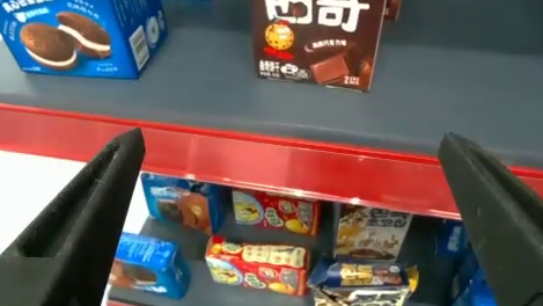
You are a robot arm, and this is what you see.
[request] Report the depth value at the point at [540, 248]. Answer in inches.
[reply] approx. 3.1 in
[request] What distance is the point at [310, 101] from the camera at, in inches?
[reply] approx. 10.9 in
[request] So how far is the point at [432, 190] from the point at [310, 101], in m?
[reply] approx. 0.102 m
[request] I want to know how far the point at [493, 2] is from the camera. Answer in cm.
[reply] approx. 37.3 cm
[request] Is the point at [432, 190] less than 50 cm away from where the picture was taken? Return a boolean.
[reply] true
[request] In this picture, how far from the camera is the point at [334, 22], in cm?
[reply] approx. 25.9 cm
